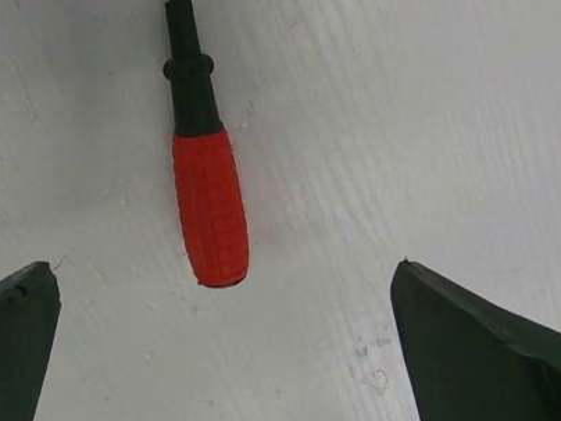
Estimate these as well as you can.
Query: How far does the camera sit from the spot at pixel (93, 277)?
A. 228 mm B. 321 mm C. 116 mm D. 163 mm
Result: A. 228 mm
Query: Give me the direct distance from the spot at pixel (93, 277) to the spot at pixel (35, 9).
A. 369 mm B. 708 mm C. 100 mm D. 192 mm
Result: C. 100 mm
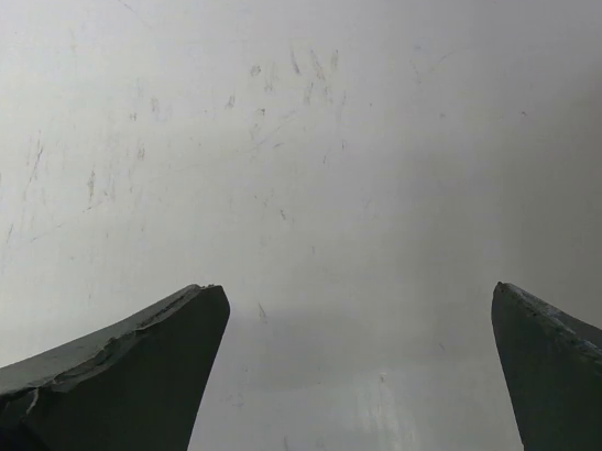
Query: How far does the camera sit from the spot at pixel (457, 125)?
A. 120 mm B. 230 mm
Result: B. 230 mm
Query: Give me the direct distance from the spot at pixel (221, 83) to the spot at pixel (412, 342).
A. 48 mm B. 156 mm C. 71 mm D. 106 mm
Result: B. 156 mm
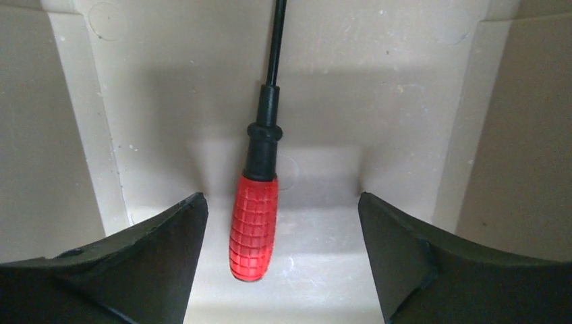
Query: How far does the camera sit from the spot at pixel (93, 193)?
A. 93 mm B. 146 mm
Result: B. 146 mm
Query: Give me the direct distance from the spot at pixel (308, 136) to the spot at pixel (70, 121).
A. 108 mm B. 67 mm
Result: A. 108 mm
